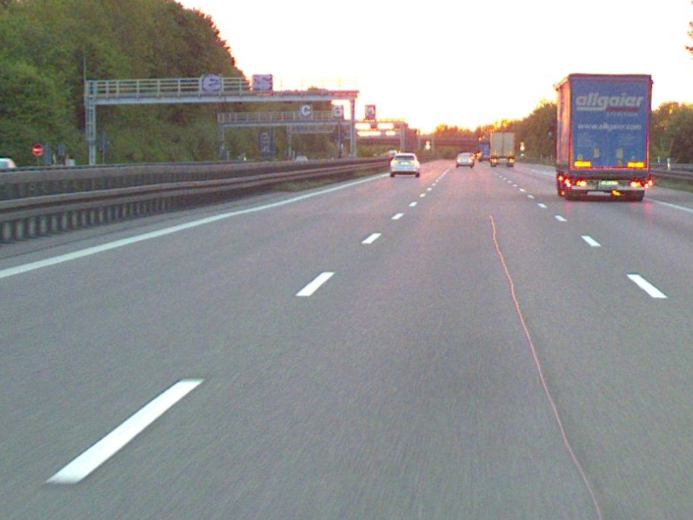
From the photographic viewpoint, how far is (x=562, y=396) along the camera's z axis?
1861 centimetres

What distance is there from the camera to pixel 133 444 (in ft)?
50.8

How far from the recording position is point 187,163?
69.5m

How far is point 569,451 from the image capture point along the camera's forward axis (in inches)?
602
